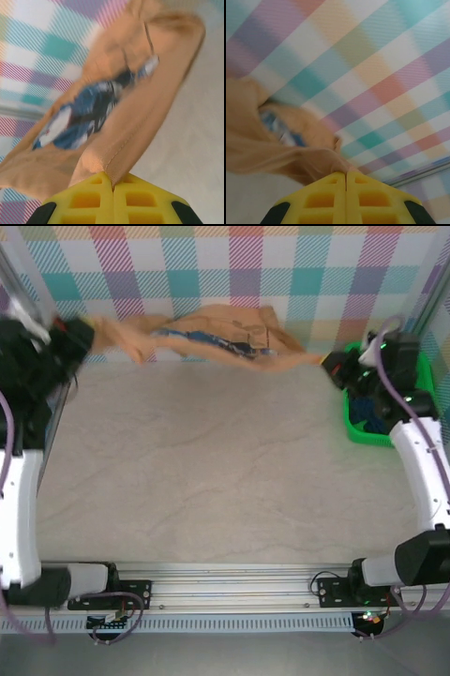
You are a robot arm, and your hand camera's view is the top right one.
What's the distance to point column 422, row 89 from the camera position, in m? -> 0.570 m or so.
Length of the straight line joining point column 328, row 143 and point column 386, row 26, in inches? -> About 17.1 in.
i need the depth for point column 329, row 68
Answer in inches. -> Maybe 20.4 in.
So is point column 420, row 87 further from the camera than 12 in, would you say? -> Yes.
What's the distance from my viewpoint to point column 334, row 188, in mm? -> Looks like 72 mm.
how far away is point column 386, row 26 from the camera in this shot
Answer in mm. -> Estimated at 441 mm.
